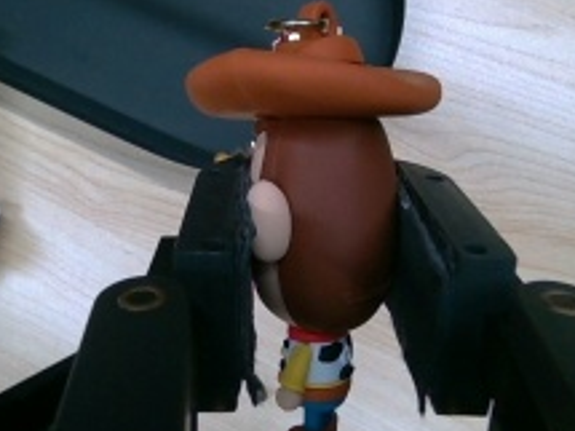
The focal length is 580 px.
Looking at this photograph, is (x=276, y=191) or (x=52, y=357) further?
(x=52, y=357)

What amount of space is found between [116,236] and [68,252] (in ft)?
0.09

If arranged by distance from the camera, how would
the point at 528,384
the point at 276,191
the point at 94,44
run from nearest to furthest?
1. the point at 528,384
2. the point at 276,191
3. the point at 94,44

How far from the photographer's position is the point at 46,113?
290mm

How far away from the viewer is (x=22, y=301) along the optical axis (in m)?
0.29

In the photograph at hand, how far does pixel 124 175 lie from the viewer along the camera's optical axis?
29.0cm

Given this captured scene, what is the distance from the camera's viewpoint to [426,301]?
84 millimetres

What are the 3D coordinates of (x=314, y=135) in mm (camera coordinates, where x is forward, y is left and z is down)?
(91, -4, -13)

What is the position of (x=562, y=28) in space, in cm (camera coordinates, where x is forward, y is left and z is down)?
(28.3, -13.5, -9.2)

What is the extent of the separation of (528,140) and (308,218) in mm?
229

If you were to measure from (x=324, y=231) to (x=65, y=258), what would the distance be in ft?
0.77

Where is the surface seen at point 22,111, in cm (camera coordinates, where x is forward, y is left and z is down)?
(29.0, 13.6, -5.3)

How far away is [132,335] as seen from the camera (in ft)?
0.22

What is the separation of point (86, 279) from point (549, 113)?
244 mm

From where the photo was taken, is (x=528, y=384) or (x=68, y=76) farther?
(x=68, y=76)

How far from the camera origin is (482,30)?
0.931 ft

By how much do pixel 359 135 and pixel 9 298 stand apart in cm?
26.0

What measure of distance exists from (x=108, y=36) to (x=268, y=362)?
18.2 cm

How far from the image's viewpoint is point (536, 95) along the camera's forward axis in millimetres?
284

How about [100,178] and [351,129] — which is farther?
[100,178]

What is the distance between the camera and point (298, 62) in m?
0.08

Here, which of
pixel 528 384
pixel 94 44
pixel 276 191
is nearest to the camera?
pixel 528 384

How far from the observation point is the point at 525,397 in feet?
0.23
